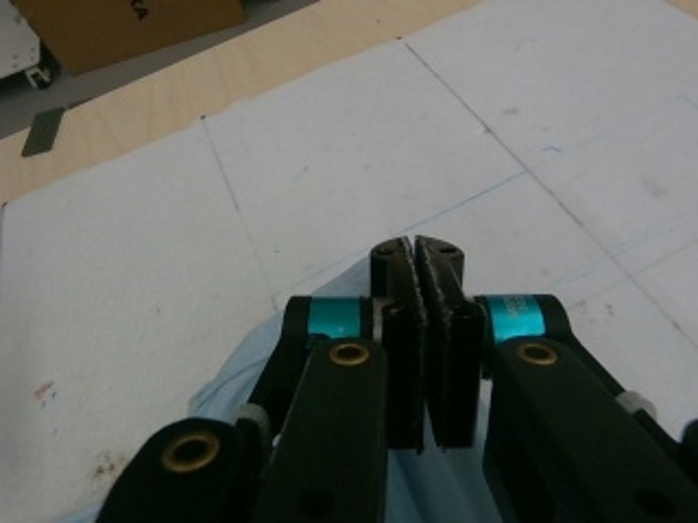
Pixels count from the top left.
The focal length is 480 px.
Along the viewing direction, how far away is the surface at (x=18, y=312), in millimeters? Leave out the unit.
228

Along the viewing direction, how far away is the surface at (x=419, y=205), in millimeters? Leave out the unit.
213

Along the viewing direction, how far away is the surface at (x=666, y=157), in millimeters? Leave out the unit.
201

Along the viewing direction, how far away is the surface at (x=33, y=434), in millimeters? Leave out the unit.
191

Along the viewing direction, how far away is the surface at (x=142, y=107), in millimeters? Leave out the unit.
332

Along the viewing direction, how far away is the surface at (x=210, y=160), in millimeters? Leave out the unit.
259

